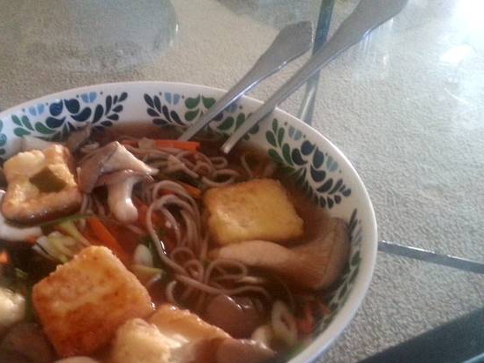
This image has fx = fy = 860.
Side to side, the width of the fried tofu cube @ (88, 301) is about 4.3 cm.
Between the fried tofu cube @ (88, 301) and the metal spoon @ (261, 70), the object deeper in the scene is the metal spoon.
